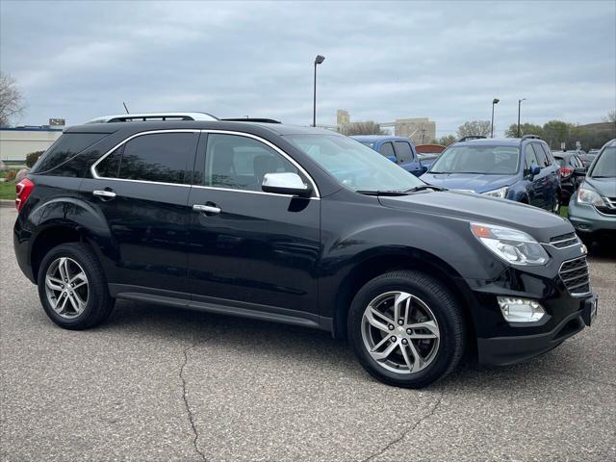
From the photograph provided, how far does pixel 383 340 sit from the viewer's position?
4344 mm

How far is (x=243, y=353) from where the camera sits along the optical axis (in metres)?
5.05

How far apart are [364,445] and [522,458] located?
81 centimetres

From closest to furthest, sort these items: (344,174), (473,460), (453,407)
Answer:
1. (473,460)
2. (453,407)
3. (344,174)

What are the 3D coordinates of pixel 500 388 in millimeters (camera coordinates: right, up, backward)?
(1277, -1046, -4328)

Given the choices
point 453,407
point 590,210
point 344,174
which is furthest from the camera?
point 590,210

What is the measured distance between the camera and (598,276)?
8078 mm

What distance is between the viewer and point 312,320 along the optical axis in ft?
15.2

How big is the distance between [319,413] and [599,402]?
1.75 meters

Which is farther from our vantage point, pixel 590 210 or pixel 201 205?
pixel 590 210

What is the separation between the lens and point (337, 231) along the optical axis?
447 cm

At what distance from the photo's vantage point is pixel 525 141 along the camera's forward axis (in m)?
11.1

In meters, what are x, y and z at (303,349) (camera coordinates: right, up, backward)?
(-0.03, -0.94, -5.16)

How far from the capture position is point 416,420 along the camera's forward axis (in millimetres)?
3812

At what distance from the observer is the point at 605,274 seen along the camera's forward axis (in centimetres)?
821

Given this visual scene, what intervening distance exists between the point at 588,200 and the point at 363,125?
5569cm

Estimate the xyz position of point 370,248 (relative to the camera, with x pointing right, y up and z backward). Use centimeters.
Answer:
(41, -12, -432)

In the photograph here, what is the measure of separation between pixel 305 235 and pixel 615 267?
5916 millimetres

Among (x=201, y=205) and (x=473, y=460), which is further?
(x=201, y=205)

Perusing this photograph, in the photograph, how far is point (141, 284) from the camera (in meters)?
5.31

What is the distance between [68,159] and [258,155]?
1919 millimetres

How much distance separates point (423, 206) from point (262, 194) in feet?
3.89

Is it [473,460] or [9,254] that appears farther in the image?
[9,254]
